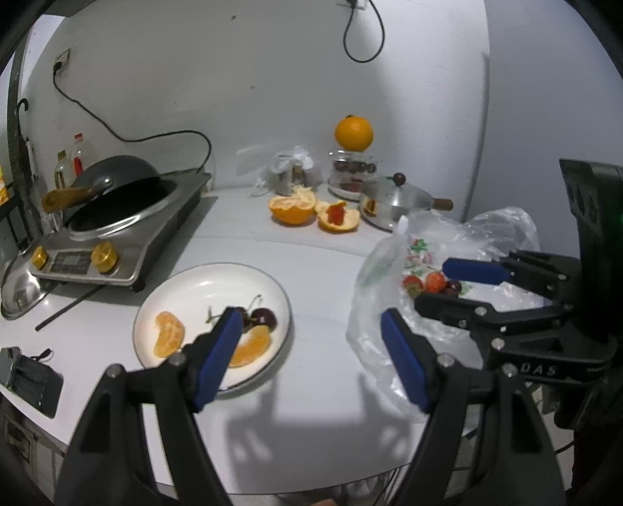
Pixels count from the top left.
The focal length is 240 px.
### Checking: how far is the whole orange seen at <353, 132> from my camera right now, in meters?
Maybe 0.501 meters.

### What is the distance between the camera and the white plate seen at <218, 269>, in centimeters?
About 30.4 centimeters from the camera.

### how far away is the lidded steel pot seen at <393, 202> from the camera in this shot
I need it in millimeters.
It's about 462 millimeters away.

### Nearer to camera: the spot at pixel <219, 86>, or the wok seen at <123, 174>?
That would be the wok seen at <123, 174>.

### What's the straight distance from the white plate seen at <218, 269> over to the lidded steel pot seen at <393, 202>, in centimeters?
Best guess: 35.6 centimeters.

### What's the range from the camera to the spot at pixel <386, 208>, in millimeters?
It's about 444 millimeters away.

